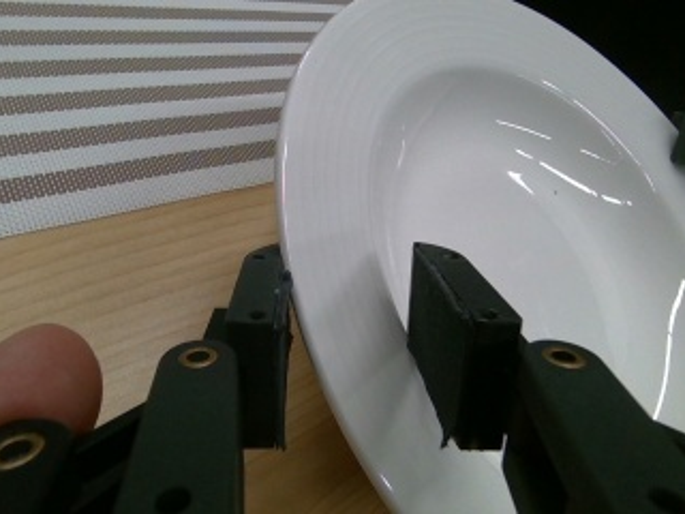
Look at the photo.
Along the camera's viewing axis, point (360, 448) is 9cm out.
Along the camera's viewing axis, point (472, 93) is 18cm out.
Along the camera's viewing axis, point (596, 176) is 20cm out.
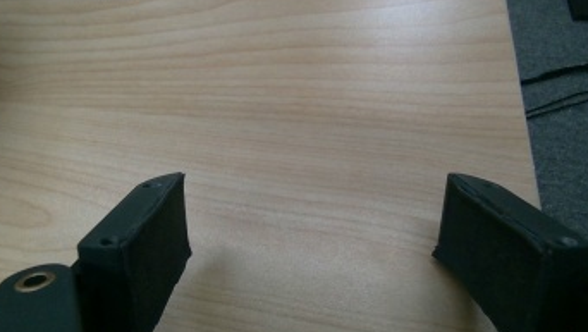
Along the camera's viewing axis, point (236, 181) is 13cm out.
Along the camera's viewing axis, point (353, 35) is 16cm out.
Along the camera's viewing axis, point (576, 66) is 116cm out.
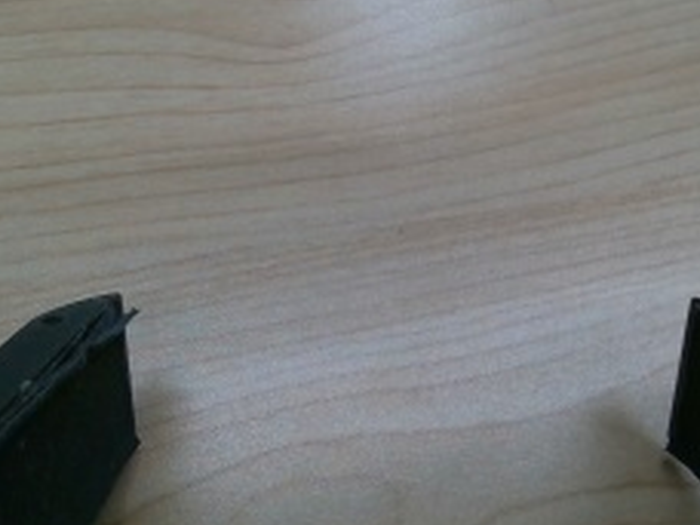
Along the camera's viewing axis, point (213, 7) is 15cm out.
Along the camera's viewing axis, point (253, 360) is 11cm out.
Along the camera's viewing axis, point (277, 250) is 12cm out.
